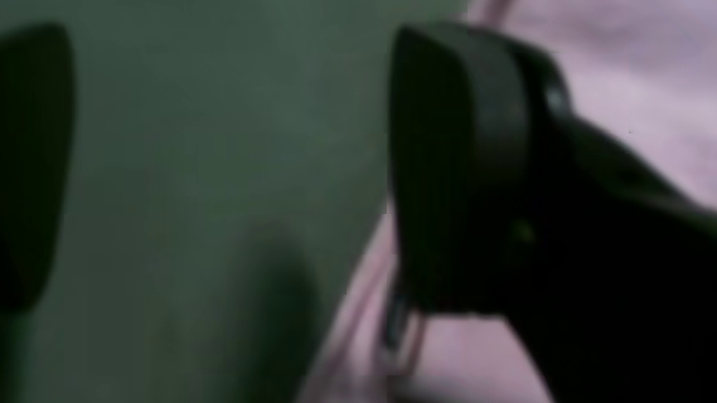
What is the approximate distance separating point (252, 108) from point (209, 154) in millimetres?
15

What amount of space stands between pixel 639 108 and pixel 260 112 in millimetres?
86

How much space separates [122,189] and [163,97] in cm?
2.5

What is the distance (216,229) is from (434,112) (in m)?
0.084

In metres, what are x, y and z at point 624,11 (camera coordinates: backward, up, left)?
(-0.158, 0.042, -0.057)

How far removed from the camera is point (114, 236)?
16.0 centimetres

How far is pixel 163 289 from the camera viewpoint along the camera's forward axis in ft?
0.525

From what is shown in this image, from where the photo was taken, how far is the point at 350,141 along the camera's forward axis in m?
0.168

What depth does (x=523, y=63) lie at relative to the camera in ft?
0.288

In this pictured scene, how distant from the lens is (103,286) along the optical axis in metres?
0.159

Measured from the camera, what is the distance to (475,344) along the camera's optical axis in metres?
0.150

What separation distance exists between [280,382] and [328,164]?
0.051 m

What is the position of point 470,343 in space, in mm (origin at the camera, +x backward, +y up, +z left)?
(-150, -28, -22)

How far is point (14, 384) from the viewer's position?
15.4cm

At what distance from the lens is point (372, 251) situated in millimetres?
165

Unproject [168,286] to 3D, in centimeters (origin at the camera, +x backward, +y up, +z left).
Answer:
(-16.0, -2.0, 4.5)

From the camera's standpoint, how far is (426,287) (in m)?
0.097
